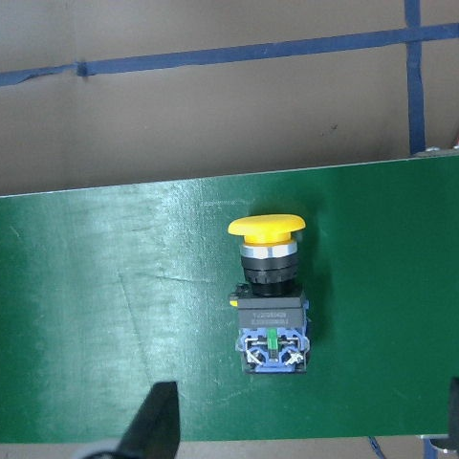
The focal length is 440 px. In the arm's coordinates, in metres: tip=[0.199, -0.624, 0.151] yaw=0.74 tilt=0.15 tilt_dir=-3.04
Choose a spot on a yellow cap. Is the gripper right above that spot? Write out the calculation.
Yellow cap: at (273, 229)
Going straight down, the gripper lands at: (319, 333)
Error right in the image ≈ -0.021 m
Error up in the image ≈ 0.060 m
Image right, in the arm's axes = (cos(yaw), sin(yaw)) = (cos(0.74), sin(0.74)) = (0.738, 0.674)
Image up, in the arm's axes = (-sin(yaw), cos(yaw)) = (-0.674, 0.738)
Move = error right · image right + error up · image up = -0.021 · (0.738, 0.674) + 0.060 · (-0.674, 0.738) = (-0.056, 0.030) m
Target = tip + move = (0.199, -0.624) + (-0.056, 0.030) = (0.143, -0.594) m
Length of the move = √((-0.056)² + 0.030²) = 0.064 m
Lined up (within 0.02 m)? 0.064 ≥ 0.02, so no
